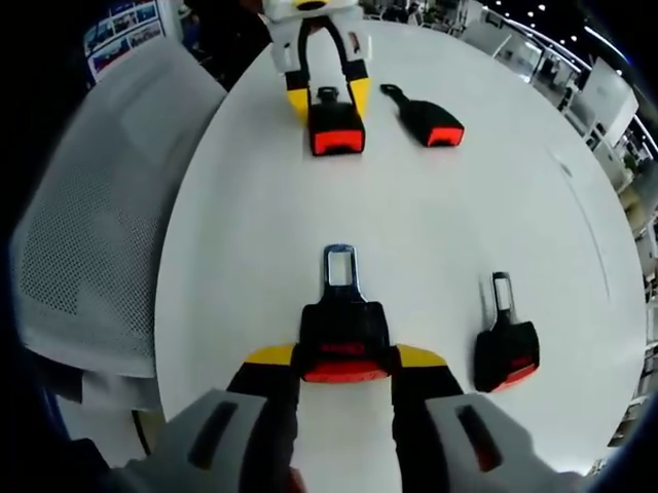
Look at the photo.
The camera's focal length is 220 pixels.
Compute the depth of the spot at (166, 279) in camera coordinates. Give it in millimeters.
150
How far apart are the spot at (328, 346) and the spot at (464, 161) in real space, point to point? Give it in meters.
0.225
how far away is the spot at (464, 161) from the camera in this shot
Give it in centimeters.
19.5
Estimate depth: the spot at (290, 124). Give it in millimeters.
219
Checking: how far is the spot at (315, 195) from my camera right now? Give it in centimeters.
17.7
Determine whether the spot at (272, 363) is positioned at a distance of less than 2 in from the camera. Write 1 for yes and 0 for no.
0
